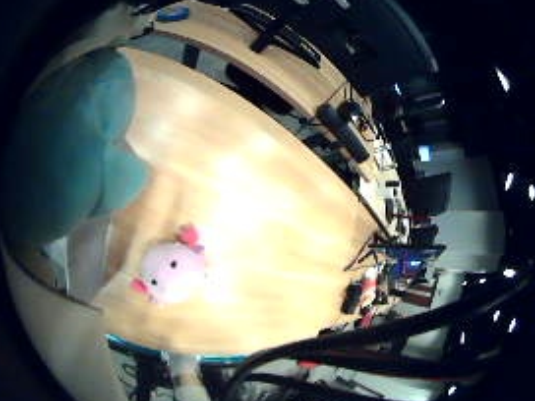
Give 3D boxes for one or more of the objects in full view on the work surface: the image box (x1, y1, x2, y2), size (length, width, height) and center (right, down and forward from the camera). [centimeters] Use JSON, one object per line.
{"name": "pink plush toy", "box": [132, 224, 207, 305], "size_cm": [18.8, 10.3, 9.4], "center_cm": [-19.7, 13.4, 23.3]}

